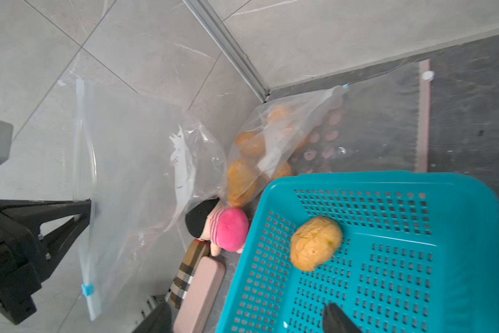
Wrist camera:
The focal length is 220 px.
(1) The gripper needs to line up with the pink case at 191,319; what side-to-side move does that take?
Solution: 126 mm left
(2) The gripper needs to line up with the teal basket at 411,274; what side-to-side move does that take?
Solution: 204 mm right
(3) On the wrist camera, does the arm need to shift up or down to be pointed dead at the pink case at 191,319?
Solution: down
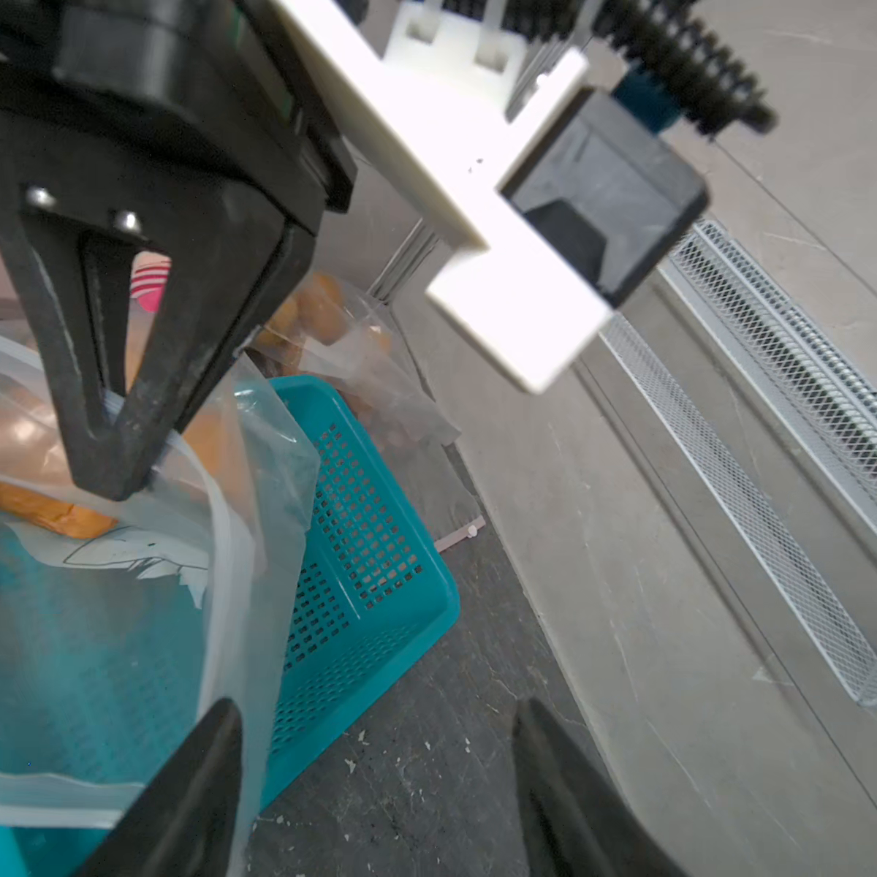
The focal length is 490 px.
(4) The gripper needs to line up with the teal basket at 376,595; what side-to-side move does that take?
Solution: 14 mm left
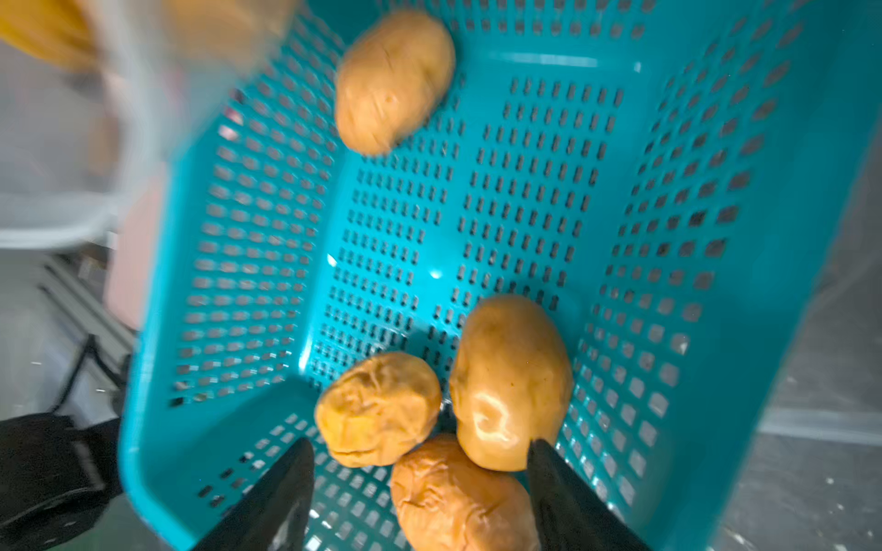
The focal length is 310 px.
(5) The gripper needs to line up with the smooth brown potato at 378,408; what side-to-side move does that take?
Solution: 28 mm left
